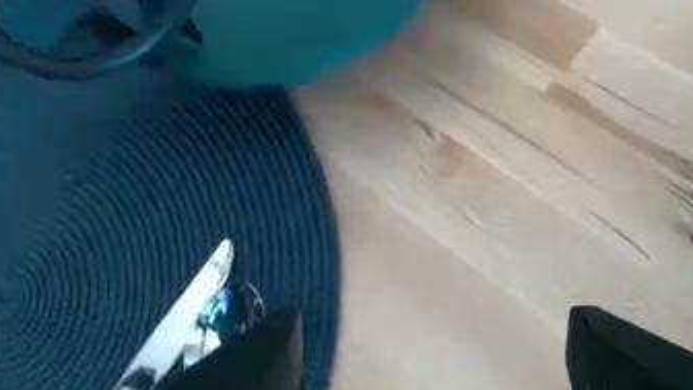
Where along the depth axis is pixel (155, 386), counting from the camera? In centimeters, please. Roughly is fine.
33
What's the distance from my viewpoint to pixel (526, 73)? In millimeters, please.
335
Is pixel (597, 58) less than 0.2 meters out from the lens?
no
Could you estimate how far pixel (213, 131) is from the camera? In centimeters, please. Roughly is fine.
37
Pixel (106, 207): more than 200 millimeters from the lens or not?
yes
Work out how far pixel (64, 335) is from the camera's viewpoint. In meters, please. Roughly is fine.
0.36
